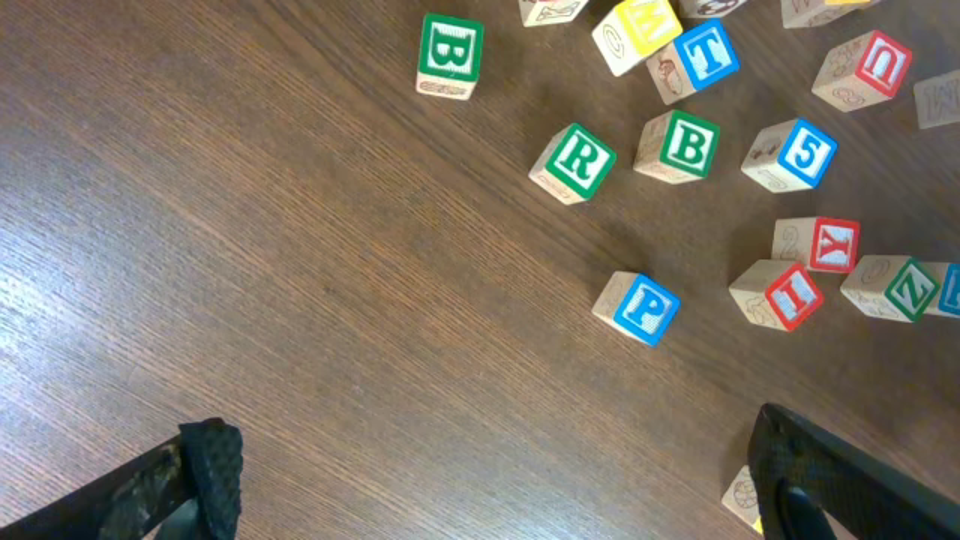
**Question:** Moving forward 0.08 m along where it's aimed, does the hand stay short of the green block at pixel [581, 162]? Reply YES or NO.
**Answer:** YES

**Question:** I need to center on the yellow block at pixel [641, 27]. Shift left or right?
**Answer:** Right

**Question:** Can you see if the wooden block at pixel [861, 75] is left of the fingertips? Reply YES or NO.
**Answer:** NO

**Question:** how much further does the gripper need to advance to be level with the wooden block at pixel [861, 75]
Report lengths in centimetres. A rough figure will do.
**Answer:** 23 cm

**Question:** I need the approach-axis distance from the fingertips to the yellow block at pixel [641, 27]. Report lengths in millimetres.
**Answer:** 217 mm

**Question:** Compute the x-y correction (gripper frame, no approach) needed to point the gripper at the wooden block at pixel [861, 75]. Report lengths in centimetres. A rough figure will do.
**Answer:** 22 cm to the right, 5 cm up

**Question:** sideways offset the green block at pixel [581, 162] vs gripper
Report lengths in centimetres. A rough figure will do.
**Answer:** 5 cm to the right

